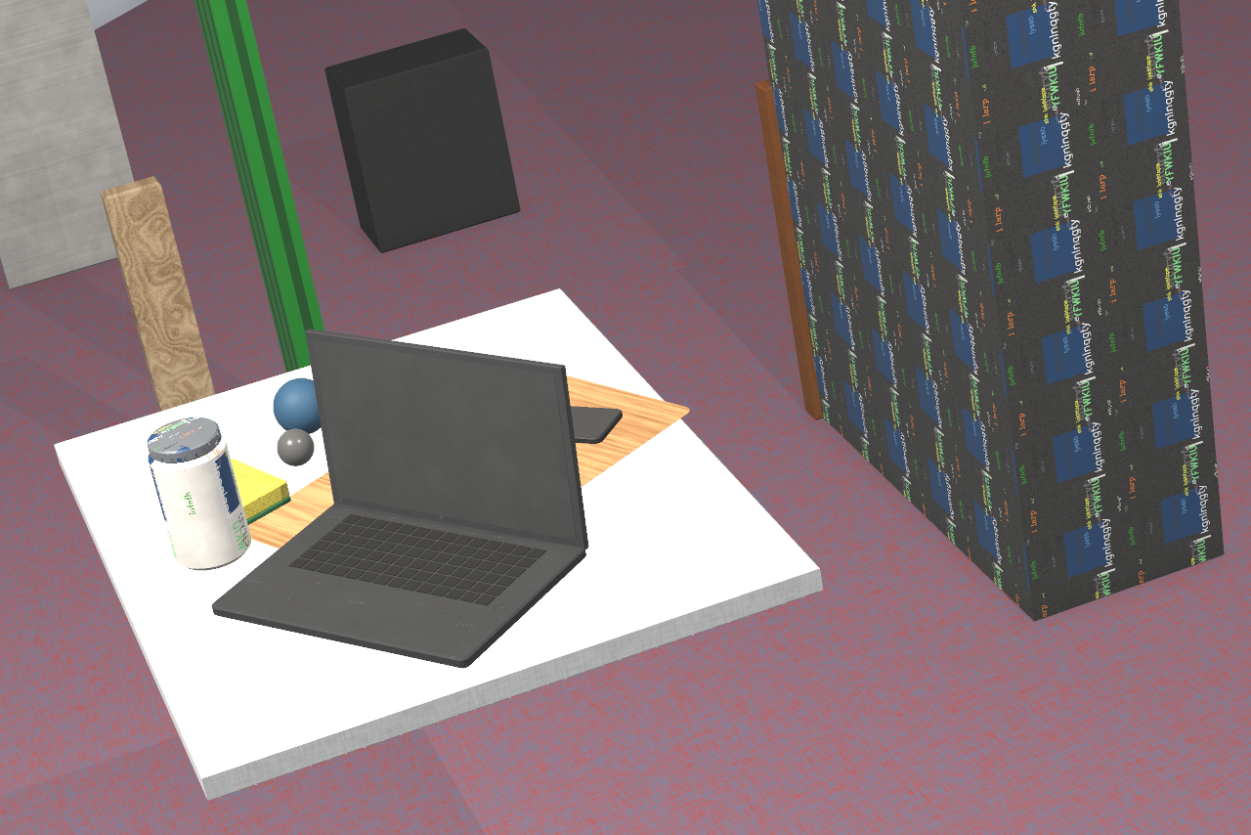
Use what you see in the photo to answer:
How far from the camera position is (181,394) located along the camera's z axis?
4.99 metres

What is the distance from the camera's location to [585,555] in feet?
10.06

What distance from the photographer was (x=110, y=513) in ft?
10.94

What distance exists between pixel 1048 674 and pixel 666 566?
4.233ft

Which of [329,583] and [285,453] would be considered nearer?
[329,583]

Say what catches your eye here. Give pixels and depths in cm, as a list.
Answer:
- ball (295,447): 333.4 cm

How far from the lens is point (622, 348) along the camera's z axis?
532.0 cm

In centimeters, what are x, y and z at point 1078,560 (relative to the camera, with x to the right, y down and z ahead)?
(66.3, 20.9, 427.2)

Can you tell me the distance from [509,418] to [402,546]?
19.8 cm

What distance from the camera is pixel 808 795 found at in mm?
4003

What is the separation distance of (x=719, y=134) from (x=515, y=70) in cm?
72.7

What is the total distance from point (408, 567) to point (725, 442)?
1.90m

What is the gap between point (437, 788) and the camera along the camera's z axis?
4167 mm

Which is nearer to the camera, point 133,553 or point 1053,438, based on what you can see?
point 133,553

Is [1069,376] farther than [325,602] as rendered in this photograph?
Yes

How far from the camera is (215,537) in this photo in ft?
10.35

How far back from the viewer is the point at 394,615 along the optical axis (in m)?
3.00

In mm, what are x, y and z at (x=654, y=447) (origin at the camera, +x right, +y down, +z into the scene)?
(32, 33, 3257)
